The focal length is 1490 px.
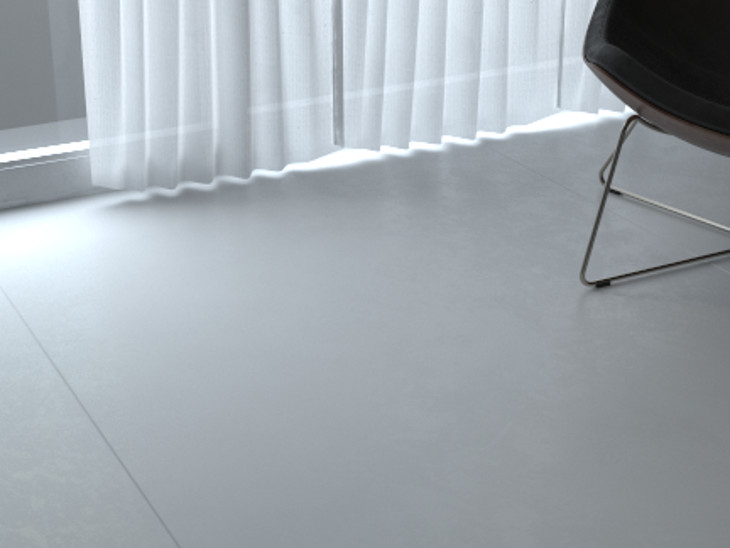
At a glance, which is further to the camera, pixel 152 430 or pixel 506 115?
pixel 506 115

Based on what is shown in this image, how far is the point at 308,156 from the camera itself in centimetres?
353

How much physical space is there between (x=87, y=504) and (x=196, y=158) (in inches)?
53.9

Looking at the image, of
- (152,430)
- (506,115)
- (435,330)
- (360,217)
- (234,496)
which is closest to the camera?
(234,496)

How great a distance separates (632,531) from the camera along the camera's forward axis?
214 cm

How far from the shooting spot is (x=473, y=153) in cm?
365

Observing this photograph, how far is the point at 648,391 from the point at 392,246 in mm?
748

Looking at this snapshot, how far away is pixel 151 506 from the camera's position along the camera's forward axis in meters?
2.17

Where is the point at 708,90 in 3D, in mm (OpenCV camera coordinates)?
(663, -358, 3014)

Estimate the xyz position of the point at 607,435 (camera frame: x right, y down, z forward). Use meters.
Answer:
(0.37, 0.25, 2.39)

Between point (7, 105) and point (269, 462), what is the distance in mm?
1355

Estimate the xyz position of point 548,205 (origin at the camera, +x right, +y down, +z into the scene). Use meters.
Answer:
(0.39, -0.15, 3.32)

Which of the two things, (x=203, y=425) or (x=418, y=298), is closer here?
(x=203, y=425)

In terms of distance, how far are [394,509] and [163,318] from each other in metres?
0.77

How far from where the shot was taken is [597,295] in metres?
2.88

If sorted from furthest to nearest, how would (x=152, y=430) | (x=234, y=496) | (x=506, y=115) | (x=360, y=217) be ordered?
(x=506, y=115) > (x=360, y=217) > (x=152, y=430) > (x=234, y=496)

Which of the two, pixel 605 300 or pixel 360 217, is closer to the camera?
pixel 605 300

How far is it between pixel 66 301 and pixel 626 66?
112 cm

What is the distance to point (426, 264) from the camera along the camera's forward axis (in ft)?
9.88

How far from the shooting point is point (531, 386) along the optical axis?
2536 millimetres

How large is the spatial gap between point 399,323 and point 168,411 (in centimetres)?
52

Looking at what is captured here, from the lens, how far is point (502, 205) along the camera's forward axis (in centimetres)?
332

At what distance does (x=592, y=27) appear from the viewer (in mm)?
2977
